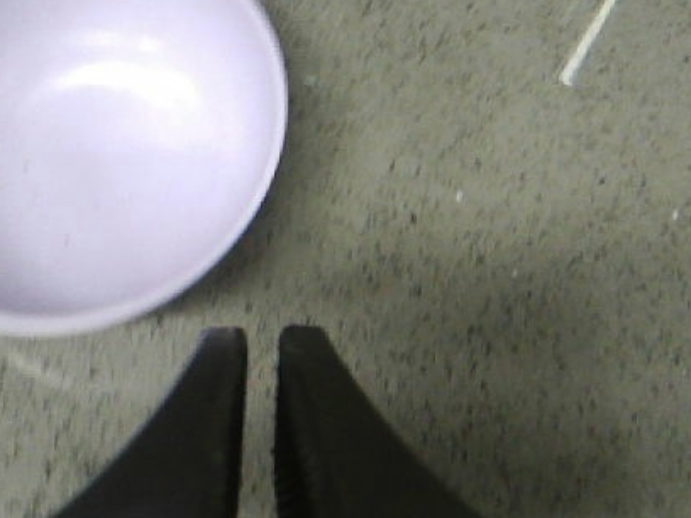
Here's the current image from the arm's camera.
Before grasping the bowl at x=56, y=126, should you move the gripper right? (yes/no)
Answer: No
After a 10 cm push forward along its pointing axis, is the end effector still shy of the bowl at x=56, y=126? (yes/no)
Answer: Yes
